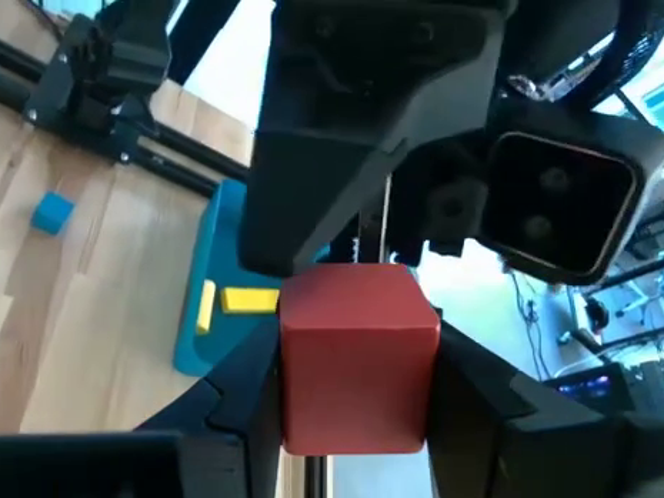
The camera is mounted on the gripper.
If the camera may only move in a straight line, which of the yellow bar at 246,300 or the red cube at 357,314 is the longer trip to bump?
The yellow bar
Tap the yellow bar on its side nearest the red cube at 357,314. Does it scoot right or left as the camera sees it?
Left
Moving sideways at a steady speed, the blue cube at 56,207 would exit the picture slowest by heading which way, left or right?
Right
With only the camera's flash as light, would the yellow bar receive more flash light than the red cube at 357,314?
No
If objects are stored in an array ordered by image column, with index 0 at the left, which gets the last index: the yellow bar or the blue cube at 56,207?
The yellow bar
